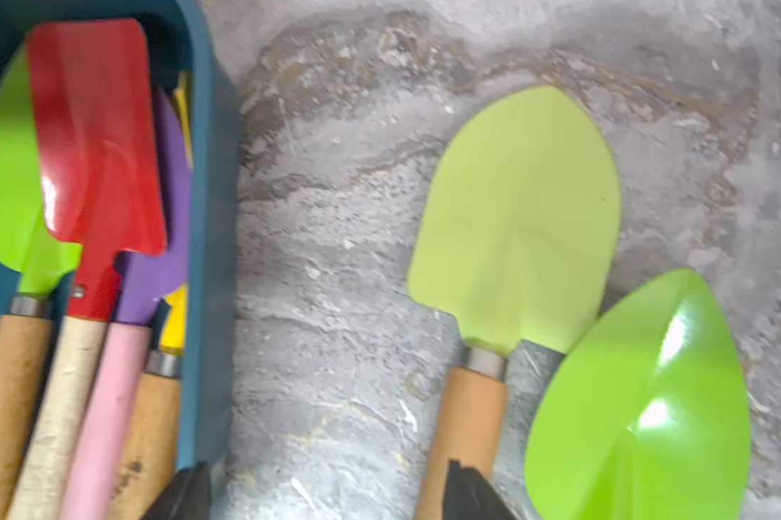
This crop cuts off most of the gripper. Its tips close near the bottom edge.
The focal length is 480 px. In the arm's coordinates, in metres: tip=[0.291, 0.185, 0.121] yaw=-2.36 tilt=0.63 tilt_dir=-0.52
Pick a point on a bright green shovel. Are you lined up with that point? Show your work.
Bright green shovel: at (645, 429)
Spot straight below the gripper: (383, 388)
Offset right in the picture: about 0.098 m
Offset up in the picture: about -0.010 m
Picture right, in the arm's axes = (cos(yaw), sin(yaw)) = (cos(-2.36), sin(-2.36)) = (-0.710, -0.704)
Picture up, in the arm's axes = (-sin(yaw), cos(yaw)) = (0.704, -0.710)
Move = offset right * picture right + offset up * picture up = 0.098 * (-0.710, -0.704) + (-0.010) * (0.704, -0.710) = (-0.077, -0.062) m
New position = tip + move = (0.291, 0.185) + (-0.077, -0.062) = (0.214, 0.123) m
Distance to move = sqrt((-0.077)^2 + (-0.062)^2) = 0.099 m
Lined up (within 0.02 m)? 0.099 >= 0.02, so no
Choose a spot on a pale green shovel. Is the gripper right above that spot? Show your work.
Pale green shovel: at (519, 221)
Spot straight below the gripper: (383, 388)
Offset right in the picture: about 0.057 m
Offset up in the picture: about 0.065 m
Picture right, in the arm's axes = (cos(yaw), sin(yaw)) = (cos(-2.36), sin(-2.36)) = (-0.710, -0.704)
Picture up, in the arm's axes = (-sin(yaw), cos(yaw)) = (0.704, -0.710)
Move = offset right * picture right + offset up * picture up = 0.057 * (-0.710, -0.704) + 0.065 * (0.704, -0.710) = (0.005, -0.086) m
New position = tip + move = (0.291, 0.185) + (0.005, -0.086) = (0.296, 0.099) m
Distance to move = sqrt(0.005^2 + (-0.086)^2) = 0.086 m
Lined up (within 0.02 m)? 0.086 >= 0.02, so no
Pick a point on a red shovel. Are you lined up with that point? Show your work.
Red shovel: at (96, 148)
Spot straight below the gripper: (383, 388)
Offset right in the picture: about -0.123 m
Offset up in the picture: about 0.095 m
Picture right, in the arm's axes = (cos(yaw), sin(yaw)) = (cos(-2.36), sin(-2.36)) = (-0.710, -0.704)
Picture up, in the arm's axes = (-sin(yaw), cos(yaw)) = (0.704, -0.710)
Move = offset right * picture right + offset up * picture up = -0.123 * (-0.710, -0.704) + 0.095 * (0.704, -0.710) = (0.154, 0.019) m
New position = tip + move = (0.291, 0.185) + (0.154, 0.019) = (0.445, 0.204) m
Distance to move = sqrt(0.154^2 + 0.019^2) = 0.155 m
Lined up (within 0.02 m)? 0.155 >= 0.02, so no
